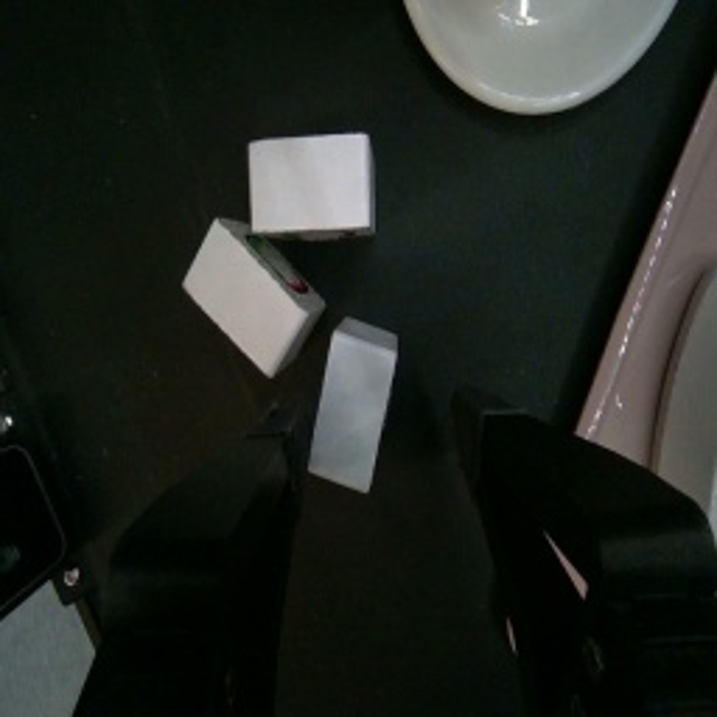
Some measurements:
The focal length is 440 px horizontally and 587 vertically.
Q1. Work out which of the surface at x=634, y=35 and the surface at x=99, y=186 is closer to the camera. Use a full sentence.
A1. When the surface at x=634, y=35 and the surface at x=99, y=186 are compared by distance to the camera, the closer is the surface at x=634, y=35.

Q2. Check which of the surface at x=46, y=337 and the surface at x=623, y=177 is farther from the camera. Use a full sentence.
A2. When the surface at x=46, y=337 and the surface at x=623, y=177 are compared by camera distance, the farther is the surface at x=46, y=337.

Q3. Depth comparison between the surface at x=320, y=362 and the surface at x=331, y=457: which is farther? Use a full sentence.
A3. Of the two, the surface at x=320, y=362 and the surface at x=331, y=457, the farther is the surface at x=320, y=362.

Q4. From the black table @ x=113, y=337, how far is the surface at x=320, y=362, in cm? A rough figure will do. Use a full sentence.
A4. The vector from the black table @ x=113, y=337 to the surface at x=320, y=362 has a length of 9 centimetres.

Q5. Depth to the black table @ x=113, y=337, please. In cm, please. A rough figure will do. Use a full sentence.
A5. The black table @ x=113, y=337 has a depth from the camera of 19 centimetres.

